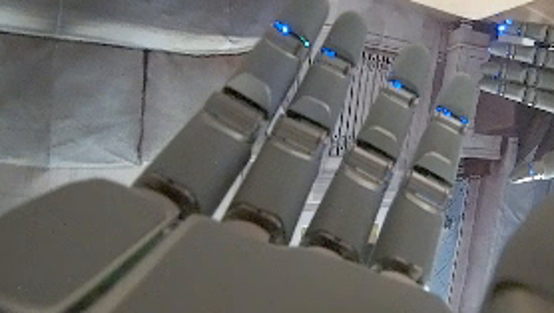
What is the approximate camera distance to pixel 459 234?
924 millimetres

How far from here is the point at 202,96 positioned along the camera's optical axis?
671mm

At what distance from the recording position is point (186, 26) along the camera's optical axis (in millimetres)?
640

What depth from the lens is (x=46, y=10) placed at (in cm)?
61.8

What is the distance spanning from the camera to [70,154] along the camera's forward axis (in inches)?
24.91

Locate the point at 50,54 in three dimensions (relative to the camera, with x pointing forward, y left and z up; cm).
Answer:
(62.1, 26.4, 11.6)

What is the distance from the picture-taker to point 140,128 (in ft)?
2.14

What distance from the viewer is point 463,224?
0.92 m

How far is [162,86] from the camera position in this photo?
650 millimetres

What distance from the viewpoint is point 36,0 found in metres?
0.62
